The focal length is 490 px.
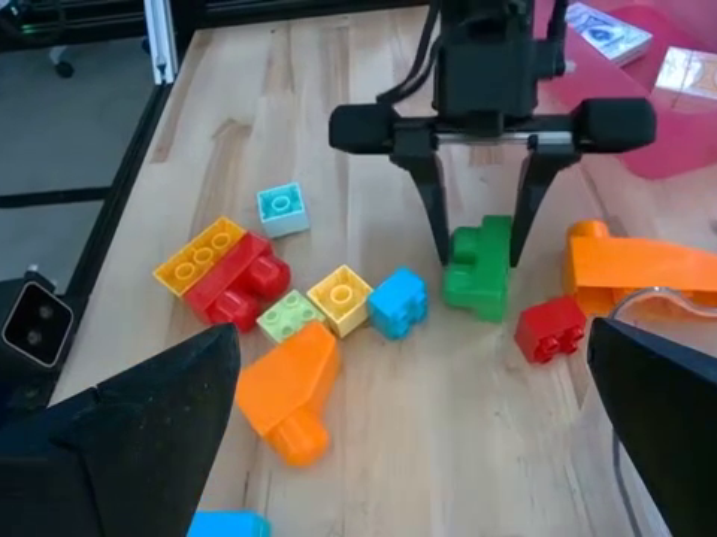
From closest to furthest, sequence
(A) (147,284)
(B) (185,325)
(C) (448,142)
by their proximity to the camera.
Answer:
(C) (448,142) < (B) (185,325) < (A) (147,284)

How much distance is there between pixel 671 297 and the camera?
0.279 metres

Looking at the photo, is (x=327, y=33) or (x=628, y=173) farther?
(x=327, y=33)

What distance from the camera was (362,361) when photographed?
29.9 centimetres

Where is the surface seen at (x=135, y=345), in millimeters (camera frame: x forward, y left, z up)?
(326, 146, -50)

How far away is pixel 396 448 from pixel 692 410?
0.207 m

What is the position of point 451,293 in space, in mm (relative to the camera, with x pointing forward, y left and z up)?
(294, -57, -15)

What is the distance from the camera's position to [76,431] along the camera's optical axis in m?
0.063

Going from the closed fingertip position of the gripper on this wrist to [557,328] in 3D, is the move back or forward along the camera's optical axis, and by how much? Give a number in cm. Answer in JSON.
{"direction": "forward", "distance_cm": 15.3}

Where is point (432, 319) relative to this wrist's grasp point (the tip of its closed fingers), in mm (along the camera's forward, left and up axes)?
(202, -32, -15)

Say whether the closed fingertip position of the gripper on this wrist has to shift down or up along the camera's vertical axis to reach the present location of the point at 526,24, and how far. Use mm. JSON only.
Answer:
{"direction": "up", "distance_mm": 152}

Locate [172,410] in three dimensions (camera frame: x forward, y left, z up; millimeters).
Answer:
(79, 30, -23)

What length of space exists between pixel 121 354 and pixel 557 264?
0.964 ft

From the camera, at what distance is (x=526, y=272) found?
0.323 meters

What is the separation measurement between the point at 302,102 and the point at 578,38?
0.815 feet

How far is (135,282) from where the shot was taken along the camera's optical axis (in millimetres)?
359

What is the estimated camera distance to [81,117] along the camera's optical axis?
2.010 m

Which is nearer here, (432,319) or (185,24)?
(432,319)

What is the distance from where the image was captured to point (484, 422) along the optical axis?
26.7 cm

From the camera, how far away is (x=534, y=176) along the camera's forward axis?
282mm

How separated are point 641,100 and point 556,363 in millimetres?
155

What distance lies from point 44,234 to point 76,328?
1.523 meters

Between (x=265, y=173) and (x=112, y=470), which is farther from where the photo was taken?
(x=265, y=173)

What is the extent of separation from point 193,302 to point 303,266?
7.9cm

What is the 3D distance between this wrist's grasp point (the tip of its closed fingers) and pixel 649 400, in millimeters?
44

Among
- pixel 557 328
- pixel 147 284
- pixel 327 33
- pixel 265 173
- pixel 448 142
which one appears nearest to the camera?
pixel 557 328

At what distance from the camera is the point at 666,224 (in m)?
0.332
